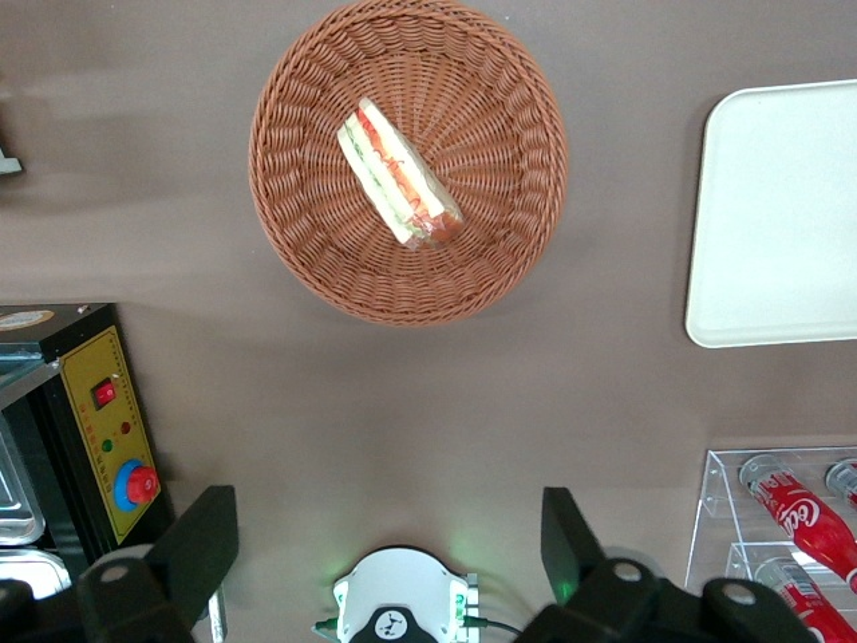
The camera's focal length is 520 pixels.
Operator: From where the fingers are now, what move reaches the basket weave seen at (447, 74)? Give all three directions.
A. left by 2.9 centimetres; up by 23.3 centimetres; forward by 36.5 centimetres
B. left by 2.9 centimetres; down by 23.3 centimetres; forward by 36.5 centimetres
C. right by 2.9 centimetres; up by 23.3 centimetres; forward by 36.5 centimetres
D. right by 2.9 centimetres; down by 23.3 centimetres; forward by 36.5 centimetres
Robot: C
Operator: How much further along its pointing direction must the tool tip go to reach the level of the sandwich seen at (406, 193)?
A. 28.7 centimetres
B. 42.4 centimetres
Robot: A
